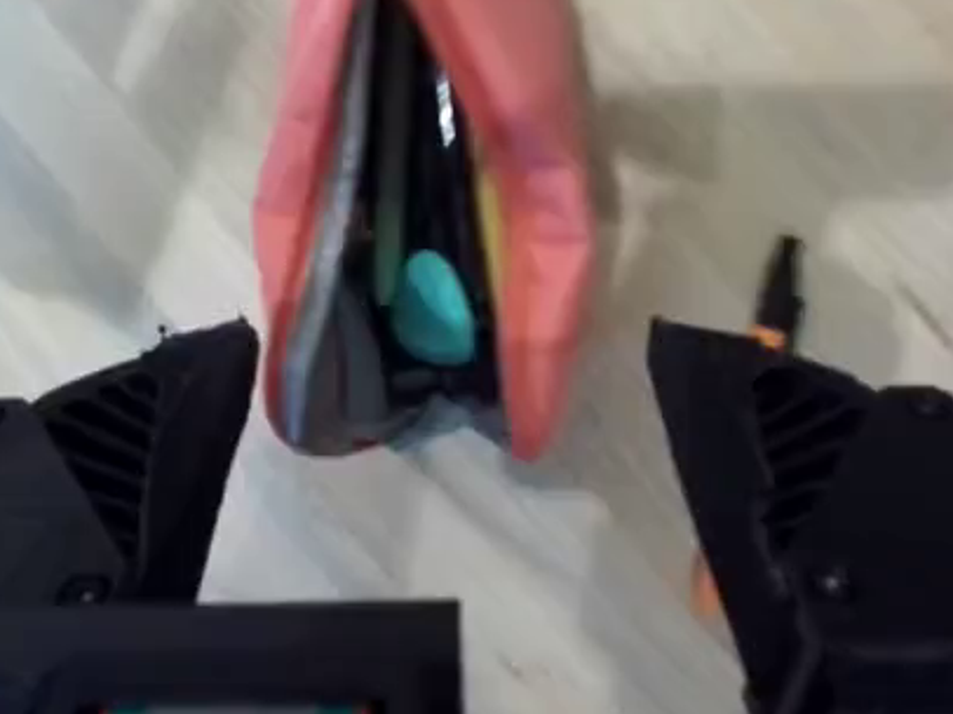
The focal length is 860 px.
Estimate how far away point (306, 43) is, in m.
0.24
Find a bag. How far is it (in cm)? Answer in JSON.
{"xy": [423, 217], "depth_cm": 29.1}
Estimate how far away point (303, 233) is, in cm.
25.6
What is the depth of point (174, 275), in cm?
36.0
